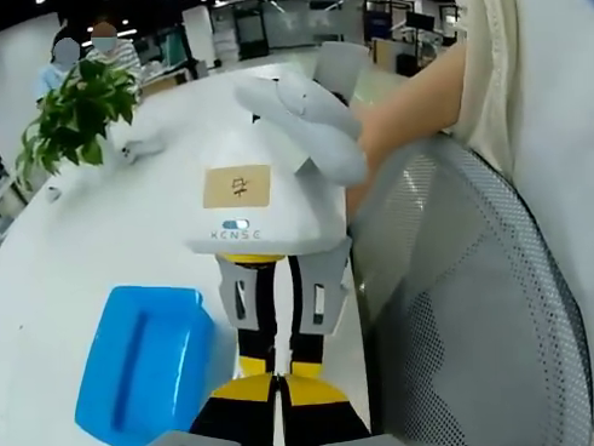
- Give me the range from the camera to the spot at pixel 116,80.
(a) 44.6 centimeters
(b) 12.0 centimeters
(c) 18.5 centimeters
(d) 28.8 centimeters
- a
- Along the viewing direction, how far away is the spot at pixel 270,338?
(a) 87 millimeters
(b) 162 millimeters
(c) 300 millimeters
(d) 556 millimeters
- b
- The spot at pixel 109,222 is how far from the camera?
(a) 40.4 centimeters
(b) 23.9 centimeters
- a
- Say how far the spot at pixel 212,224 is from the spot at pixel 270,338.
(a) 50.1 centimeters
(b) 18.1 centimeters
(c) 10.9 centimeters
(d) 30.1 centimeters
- c
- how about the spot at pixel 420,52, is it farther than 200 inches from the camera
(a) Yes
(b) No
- b
